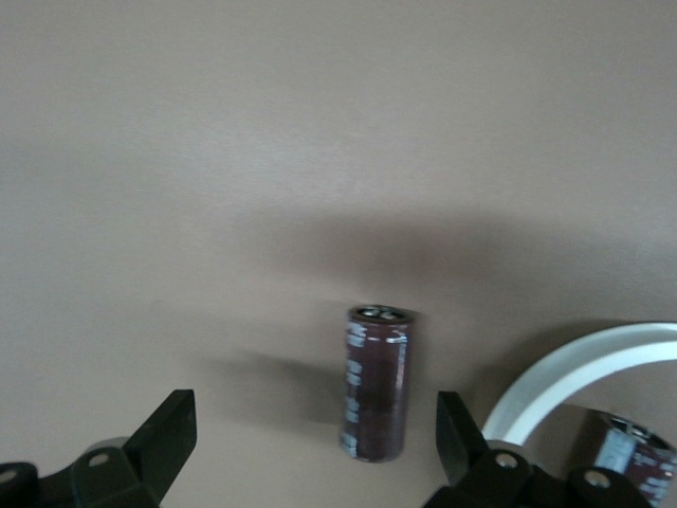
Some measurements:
From the fingertips, how far forward (along the gripper axis) is the dark brown cylindrical electrolytic capacitor located at <379, 328>?
0.9 centimetres
Estimate how far from the lens the white curved bracket located at <607, 351> is.
Options: 9.8 centimetres | 28.3 centimetres | 16.7 centimetres
16.7 centimetres
For alignment with the white curved bracket located at <607, 351>, is a rightward move of the end effector required?
Options: Yes | No
Yes
alignment move for the dark brown cylindrical electrolytic capacitor located at <379, 328>?
Options: right: 2.6 centimetres / down: 3.3 centimetres | right: 2.6 centimetres / up: 3.3 centimetres | left: 2.6 centimetres / up: 3.3 centimetres | left: 2.6 centimetres / down: 3.3 centimetres
right: 2.6 centimetres / up: 3.3 centimetres
